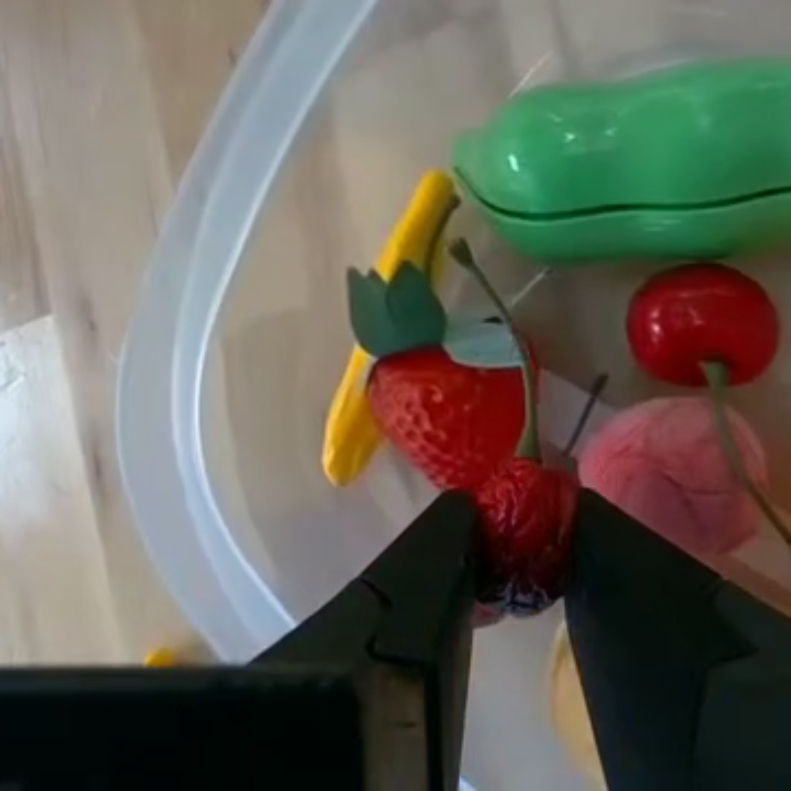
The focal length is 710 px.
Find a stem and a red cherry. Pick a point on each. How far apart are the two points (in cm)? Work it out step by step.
Stem: pixel (715, 370), depth: about 11.4 cm
Red cherry: pixel (702, 317), depth: about 11.3 cm
Gap across the image: about 0.9 cm
Depth gap = 11.4 - 11.3 = 0.1 cm
Distance = sqrt(gap across the image^2 + depth gap^2) = sqrt(0.9^2 + 0.1^2) = 0.9 cm
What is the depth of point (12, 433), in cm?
18.6
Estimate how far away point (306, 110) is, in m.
0.160
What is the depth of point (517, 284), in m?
0.145
